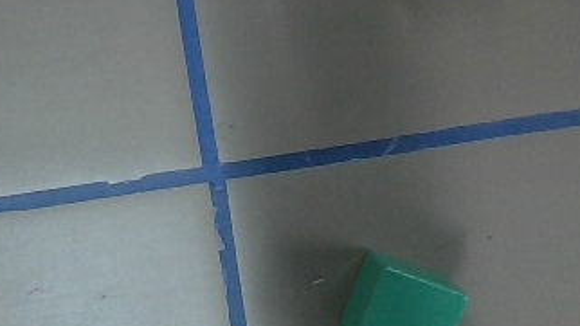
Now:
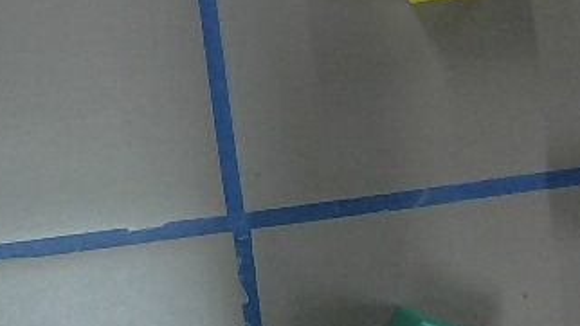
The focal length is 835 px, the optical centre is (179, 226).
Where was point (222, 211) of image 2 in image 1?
[197, 163]
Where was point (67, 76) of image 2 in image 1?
[44, 35]
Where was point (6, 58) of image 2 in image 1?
out of view
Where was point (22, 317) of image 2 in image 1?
[11, 268]
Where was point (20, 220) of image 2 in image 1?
[5, 176]
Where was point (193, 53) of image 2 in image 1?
[166, 9]
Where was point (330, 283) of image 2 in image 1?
[302, 229]
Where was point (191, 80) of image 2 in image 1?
[165, 36]
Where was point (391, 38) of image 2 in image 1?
out of view
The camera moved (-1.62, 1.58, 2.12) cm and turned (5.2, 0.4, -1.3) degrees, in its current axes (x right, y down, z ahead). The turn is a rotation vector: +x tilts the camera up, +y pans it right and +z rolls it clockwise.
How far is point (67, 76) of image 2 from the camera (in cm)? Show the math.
Same point in image 1: (44, 35)
Lens distortion: small
With the camera's turn undone = (44, 35) rotated by (-5.2, -0.4, 1.3) degrees = (44, 110)
Disparity in y = 110 − 76 = 34 px
Pixels from centre = 110 − 226 = -116 px
Depth = (focal length × move down − pixels from centre × move ahead) / disparity = (835 × 1.58 − (-116) × 2.12) / 34 = (1319.3 − (-245.92)) / 34 = 1565.22 / 34 = 46.0 cm
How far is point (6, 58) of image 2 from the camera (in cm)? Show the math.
Same point in image 1: out of view, so can't triangulate
Depth ≈ 46.8 cm
